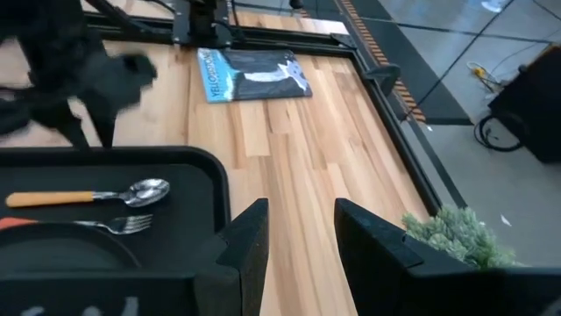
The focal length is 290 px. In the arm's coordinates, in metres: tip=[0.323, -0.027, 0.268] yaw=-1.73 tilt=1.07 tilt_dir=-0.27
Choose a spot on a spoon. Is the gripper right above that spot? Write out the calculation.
Spoon: at (149, 190)
Spot straight below the gripper: below the image
Error right in the image ≈ -0.143 m
Error up in the image ≈ 0.162 m
Image right, in the arm's axes = (cos(yaw), sin(yaw)) = (cos(-1.73), sin(-1.73)) = (-0.159, -0.987)
Image up, in the arm's axes = (-sin(yaw), cos(yaw)) = (0.987, -0.159)
Move = error right · image right + error up · image up = -0.143 · (-0.159, -0.987) + 0.162 · (0.987, -0.159) = (0.183, 0.115) m
Target = tip + move = (0.323, -0.027) + (0.183, 0.115) = (0.506, 0.088) m
Length of the move = √(0.183² + 0.115²) = 0.216 m
Lined up (within 0.02 m)? 0.216 ≥ 0.02, so no
